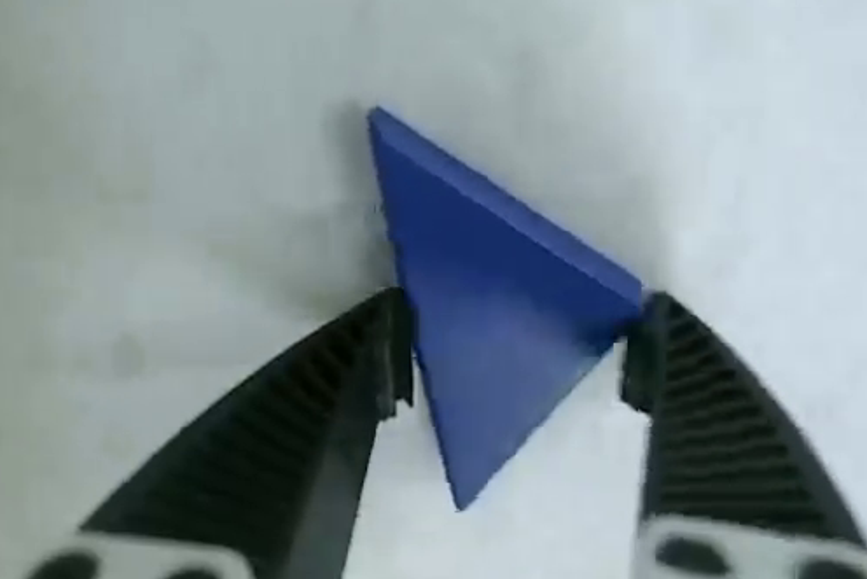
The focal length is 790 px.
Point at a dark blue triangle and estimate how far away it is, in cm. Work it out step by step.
Pixel: (493, 291)
Endpoints: (413, 310), (613, 262)
Size in the image = √((613 − 413)² + (310 − 262)²) = 206 px
Physical size ≈ 3.0 cm
Distance from the camera = focal length × physical size / size in the image = 790 × 3.0 / 206 = 11.5 cm
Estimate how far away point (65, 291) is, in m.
0.121
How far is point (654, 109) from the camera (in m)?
0.106
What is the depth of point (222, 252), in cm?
11.7
